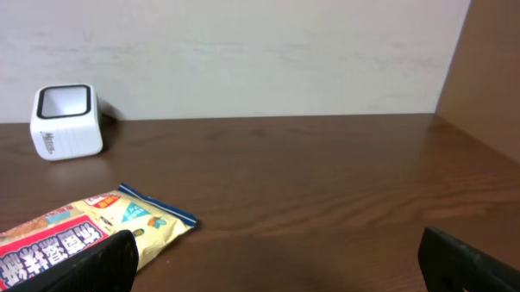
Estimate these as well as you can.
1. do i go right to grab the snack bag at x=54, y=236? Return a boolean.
False
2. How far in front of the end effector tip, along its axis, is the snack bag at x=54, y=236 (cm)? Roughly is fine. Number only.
13
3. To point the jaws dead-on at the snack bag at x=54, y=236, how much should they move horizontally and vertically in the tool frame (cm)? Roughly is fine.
left 20, down 11
